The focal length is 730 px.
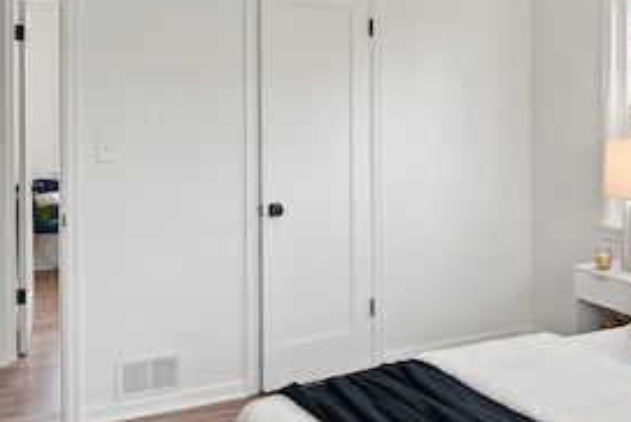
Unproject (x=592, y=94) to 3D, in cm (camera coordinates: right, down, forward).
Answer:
(152, -63, 382)

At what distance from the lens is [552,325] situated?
4315mm

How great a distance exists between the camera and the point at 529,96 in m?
4.31

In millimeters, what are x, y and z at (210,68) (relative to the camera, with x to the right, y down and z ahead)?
(-497, -698, 3591)

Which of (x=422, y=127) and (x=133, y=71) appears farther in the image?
(x=422, y=127)

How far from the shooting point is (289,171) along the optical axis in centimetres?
381

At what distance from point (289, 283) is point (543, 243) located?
156 cm

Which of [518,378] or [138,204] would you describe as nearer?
[518,378]

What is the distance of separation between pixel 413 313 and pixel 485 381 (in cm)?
190

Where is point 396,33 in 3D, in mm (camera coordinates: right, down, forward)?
(456, -983, 3957)

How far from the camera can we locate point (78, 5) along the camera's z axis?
10.9 ft

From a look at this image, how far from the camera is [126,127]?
11.4 ft

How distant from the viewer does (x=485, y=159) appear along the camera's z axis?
168 inches

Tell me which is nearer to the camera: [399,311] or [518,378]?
[518,378]

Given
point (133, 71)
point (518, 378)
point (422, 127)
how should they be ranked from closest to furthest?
point (518, 378) < point (133, 71) < point (422, 127)

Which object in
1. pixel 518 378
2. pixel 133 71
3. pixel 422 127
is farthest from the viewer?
pixel 422 127

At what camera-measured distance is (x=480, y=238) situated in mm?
4316

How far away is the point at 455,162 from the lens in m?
4.20

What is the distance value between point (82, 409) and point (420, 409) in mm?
1970

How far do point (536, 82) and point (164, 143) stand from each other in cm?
220

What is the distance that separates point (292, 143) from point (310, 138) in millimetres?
106

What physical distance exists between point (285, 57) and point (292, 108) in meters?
0.26

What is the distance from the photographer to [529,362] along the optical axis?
7.97ft
